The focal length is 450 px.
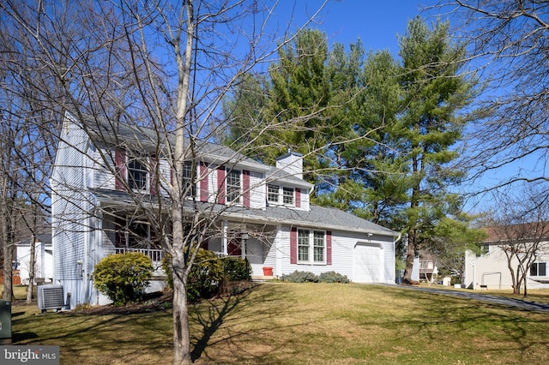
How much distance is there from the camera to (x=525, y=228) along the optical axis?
21656mm

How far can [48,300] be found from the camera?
13.9 meters

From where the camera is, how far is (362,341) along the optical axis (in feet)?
30.7

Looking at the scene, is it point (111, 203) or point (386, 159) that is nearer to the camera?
point (111, 203)

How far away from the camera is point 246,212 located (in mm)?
18016

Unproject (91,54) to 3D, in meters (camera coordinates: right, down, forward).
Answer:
(-2.75, -1.92, 6.74)

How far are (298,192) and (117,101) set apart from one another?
1645 centimetres

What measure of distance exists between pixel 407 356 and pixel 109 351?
5538mm

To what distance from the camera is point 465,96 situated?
1535 centimetres

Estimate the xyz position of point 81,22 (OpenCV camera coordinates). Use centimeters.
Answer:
(-299, -248, 696)

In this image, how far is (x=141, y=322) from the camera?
10523 millimetres

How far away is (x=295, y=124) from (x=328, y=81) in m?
19.4

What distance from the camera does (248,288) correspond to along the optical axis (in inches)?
577

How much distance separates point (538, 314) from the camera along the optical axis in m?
11.7

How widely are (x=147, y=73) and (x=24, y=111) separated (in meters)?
1.98

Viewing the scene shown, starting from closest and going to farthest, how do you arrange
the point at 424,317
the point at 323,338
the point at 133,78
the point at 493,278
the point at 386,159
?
the point at 133,78 → the point at 323,338 → the point at 424,317 → the point at 386,159 → the point at 493,278

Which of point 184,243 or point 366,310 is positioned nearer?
point 184,243

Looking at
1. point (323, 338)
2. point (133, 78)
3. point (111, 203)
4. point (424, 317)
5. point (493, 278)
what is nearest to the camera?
point (133, 78)

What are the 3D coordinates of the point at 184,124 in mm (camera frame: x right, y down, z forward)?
(-1340, -857, 6648)

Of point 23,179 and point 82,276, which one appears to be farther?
point 82,276

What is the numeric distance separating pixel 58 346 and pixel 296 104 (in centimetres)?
1846

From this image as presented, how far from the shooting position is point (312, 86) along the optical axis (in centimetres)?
2650

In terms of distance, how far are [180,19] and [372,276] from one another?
61.7 ft
